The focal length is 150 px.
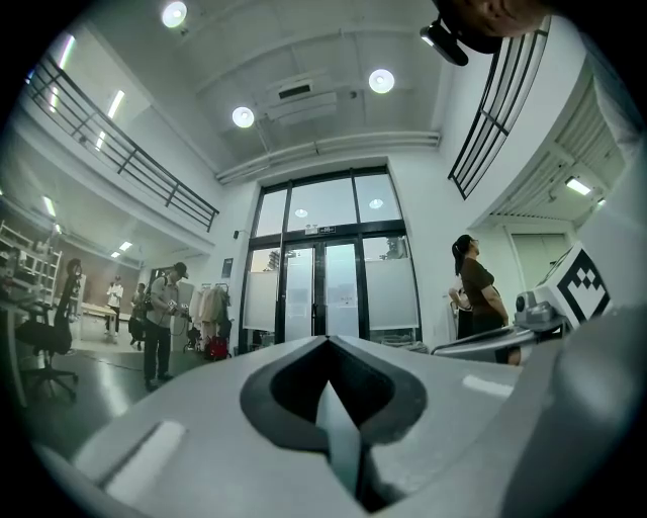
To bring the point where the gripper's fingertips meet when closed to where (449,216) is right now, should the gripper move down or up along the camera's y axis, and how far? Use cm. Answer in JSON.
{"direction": "up", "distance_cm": 84.6}

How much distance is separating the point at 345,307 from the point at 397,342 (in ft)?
3.40

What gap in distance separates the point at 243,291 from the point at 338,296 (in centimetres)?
197.4

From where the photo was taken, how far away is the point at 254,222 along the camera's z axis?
3446 mm

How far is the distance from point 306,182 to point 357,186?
126.5cm

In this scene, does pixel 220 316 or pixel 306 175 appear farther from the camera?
pixel 306 175

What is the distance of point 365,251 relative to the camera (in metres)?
2.67

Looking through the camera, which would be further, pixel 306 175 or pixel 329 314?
pixel 306 175

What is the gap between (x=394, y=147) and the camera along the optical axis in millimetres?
2914

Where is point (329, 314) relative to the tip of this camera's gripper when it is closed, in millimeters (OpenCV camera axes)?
(63, 864, 2383)

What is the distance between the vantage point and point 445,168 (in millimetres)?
2515

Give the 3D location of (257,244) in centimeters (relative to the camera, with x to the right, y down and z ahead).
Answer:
(-148.5, -34.6, 317.5)

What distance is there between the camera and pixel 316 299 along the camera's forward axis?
102.37 inches

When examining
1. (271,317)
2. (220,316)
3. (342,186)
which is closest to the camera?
(220,316)

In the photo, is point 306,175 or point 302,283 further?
point 306,175

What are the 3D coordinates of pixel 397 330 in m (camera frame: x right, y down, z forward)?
(1.166, 1.126, 2.175)

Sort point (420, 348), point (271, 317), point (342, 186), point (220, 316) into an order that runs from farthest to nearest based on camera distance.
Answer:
point (342, 186), point (271, 317), point (220, 316), point (420, 348)

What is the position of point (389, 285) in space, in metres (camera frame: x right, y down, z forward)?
(1.080, 0.430, 2.405)

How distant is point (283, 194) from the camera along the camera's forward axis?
11.790ft

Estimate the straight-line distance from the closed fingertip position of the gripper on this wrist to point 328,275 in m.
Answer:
2.59

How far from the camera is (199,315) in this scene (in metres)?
2.16

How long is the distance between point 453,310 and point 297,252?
2.80 metres

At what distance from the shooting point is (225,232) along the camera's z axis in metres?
3.21

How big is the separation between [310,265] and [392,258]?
1480 millimetres

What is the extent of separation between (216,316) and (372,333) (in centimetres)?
262.3

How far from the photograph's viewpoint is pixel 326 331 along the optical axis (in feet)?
7.91

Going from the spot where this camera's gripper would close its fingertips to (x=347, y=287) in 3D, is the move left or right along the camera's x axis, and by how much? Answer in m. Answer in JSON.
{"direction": "right", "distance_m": 0.374}
